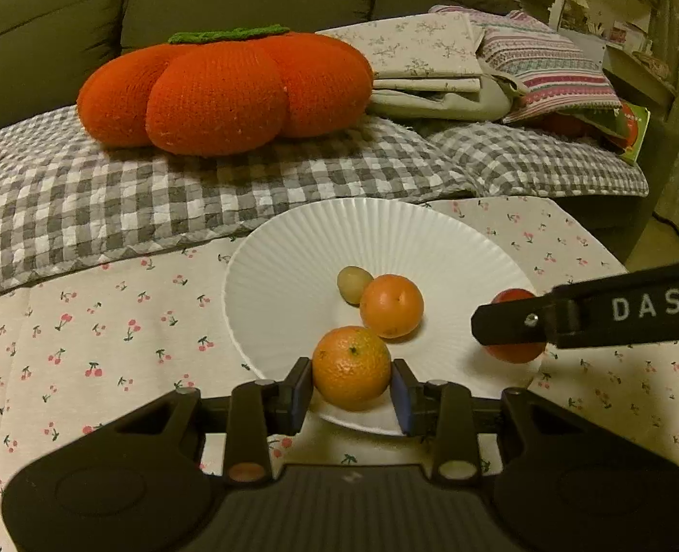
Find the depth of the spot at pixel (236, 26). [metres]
Around 0.607 m.
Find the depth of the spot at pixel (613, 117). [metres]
Around 0.525 m.
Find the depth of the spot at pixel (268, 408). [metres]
Around 0.103 m.
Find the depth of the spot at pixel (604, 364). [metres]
Around 0.228 m.
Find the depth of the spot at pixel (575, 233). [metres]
Around 0.358 m.
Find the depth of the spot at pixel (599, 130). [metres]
Around 0.593 m.
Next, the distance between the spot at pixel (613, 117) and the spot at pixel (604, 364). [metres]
Around 0.609 m.
